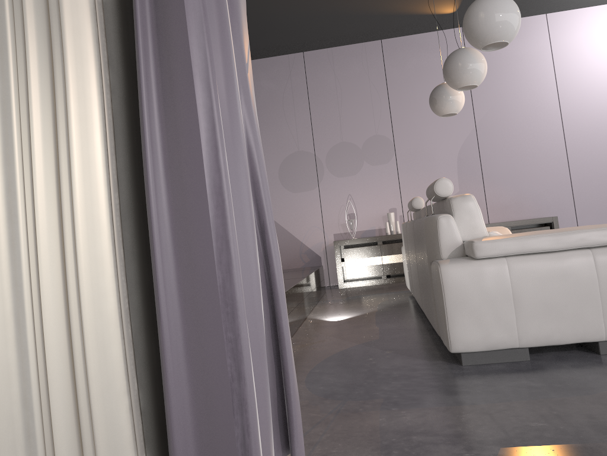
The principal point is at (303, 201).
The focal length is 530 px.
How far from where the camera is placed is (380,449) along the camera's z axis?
1.51 meters

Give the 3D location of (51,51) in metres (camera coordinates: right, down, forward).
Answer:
(-0.38, -0.22, 0.78)

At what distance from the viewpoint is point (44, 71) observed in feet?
2.51

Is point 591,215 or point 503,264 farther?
point 591,215

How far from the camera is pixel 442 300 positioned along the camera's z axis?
7.53 ft

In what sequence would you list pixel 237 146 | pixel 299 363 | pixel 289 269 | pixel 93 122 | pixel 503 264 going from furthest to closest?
pixel 289 269
pixel 299 363
pixel 503 264
pixel 237 146
pixel 93 122

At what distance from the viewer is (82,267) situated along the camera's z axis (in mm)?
836

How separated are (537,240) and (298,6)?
400cm

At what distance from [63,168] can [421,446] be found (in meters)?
1.24

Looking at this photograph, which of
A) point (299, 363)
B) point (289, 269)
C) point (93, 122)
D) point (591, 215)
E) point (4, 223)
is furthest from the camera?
point (591, 215)

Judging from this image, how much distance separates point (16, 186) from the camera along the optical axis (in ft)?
2.12

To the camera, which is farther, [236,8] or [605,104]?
[605,104]

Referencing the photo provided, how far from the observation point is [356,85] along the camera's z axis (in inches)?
261

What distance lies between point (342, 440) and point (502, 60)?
588 cm

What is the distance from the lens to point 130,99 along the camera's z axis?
3.37 feet

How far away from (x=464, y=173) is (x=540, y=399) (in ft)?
16.0

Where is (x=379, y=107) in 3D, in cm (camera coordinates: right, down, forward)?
(96, -118, 659)

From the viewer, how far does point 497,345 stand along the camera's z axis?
2.24 m

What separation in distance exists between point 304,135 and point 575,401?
5272 millimetres

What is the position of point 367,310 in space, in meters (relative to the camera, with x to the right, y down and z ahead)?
(0.51, 0.86, 4.18)

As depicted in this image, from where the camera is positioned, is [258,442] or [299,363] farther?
[299,363]

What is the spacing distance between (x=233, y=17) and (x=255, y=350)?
91 cm

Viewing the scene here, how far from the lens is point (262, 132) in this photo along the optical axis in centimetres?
676
